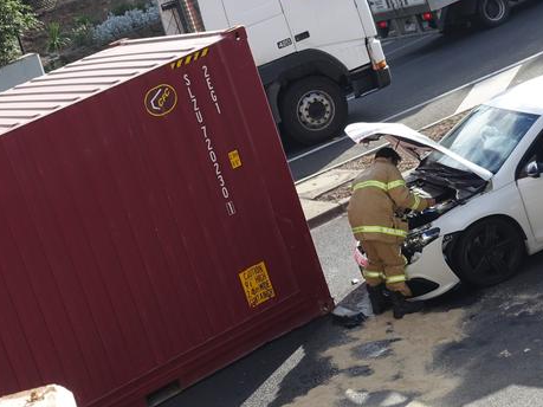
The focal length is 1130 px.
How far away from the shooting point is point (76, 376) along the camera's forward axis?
9212mm

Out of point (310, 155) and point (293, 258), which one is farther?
point (310, 155)

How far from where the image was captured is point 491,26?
2249 centimetres

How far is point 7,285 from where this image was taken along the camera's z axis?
891cm

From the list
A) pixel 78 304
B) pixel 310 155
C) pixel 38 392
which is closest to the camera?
pixel 38 392

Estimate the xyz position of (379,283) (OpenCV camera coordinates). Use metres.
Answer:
(0.96, 0.71, 10.06)

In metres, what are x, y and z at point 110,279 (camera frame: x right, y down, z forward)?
(-1.33, 0.63, 9.29)

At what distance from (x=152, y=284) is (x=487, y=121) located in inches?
139

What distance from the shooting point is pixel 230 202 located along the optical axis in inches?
385

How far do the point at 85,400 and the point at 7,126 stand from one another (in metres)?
2.33

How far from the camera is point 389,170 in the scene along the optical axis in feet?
31.8

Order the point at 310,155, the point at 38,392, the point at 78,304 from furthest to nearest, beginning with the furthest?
the point at 310,155 → the point at 78,304 → the point at 38,392

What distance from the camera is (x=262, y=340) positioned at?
10.1 metres

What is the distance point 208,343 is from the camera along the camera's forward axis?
9.75 metres

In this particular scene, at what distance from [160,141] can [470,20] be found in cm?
1454

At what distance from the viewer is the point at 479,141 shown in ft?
34.2

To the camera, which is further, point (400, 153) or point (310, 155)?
point (310, 155)

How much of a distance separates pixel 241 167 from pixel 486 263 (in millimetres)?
2308

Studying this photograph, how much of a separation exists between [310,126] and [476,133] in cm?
697

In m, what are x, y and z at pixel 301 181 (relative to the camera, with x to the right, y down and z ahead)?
(0.40, -0.30, 15.26)

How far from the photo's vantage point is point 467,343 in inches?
355

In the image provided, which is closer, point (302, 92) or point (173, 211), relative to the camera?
point (173, 211)

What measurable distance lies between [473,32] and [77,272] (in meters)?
15.3
